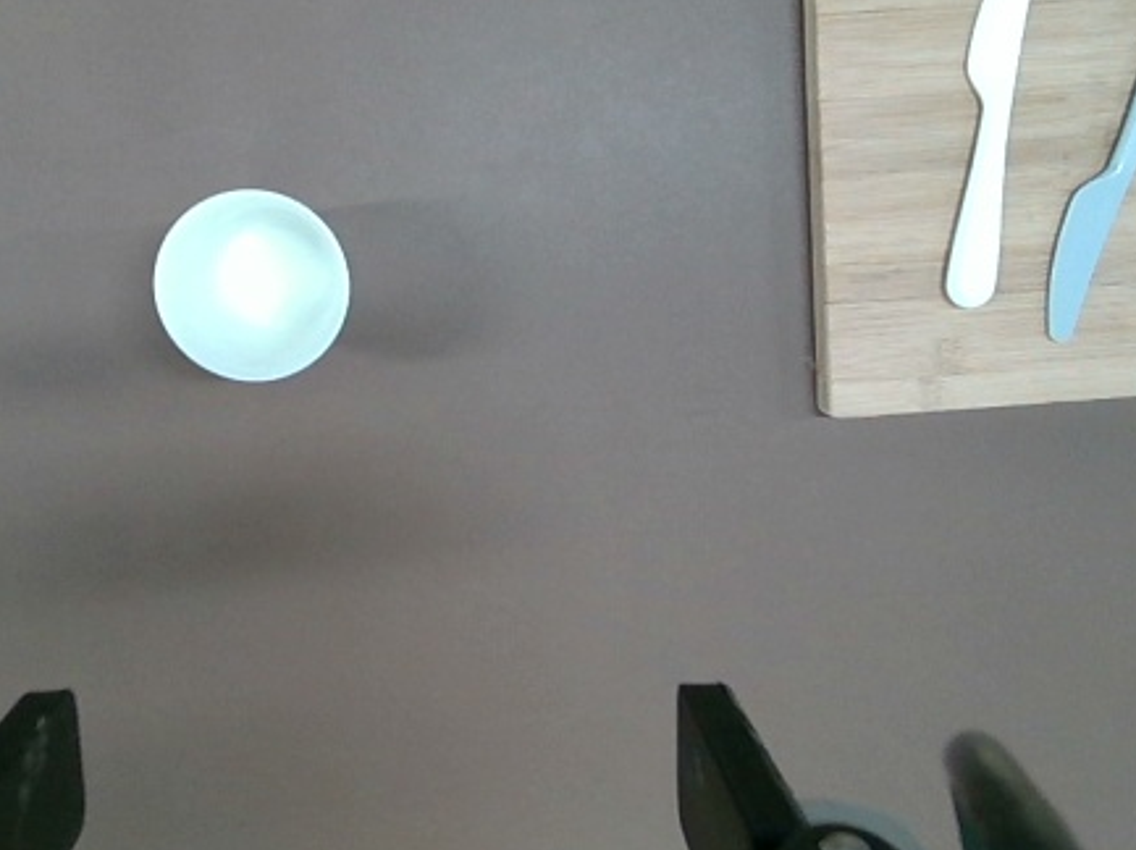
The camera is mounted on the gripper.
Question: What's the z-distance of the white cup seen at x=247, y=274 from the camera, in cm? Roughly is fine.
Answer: 44 cm

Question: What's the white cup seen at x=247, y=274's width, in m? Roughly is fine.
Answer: 0.08 m

